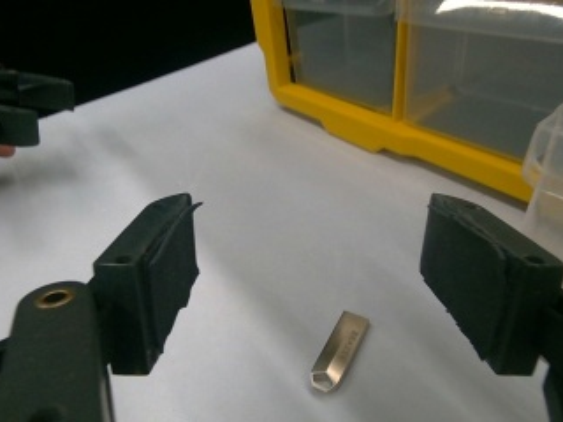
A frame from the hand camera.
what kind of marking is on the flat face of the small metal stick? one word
Lettering
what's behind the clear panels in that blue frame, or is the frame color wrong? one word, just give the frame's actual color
Yellow
In this picture, how far from the camera is the white table @ (277, 203)?
24.9 cm
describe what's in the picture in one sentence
A small metallic stick lies on a white surface between two black gripper fingers, with a yellow-framed unit with clear panels behind it and another dark gripper part at the left edge.
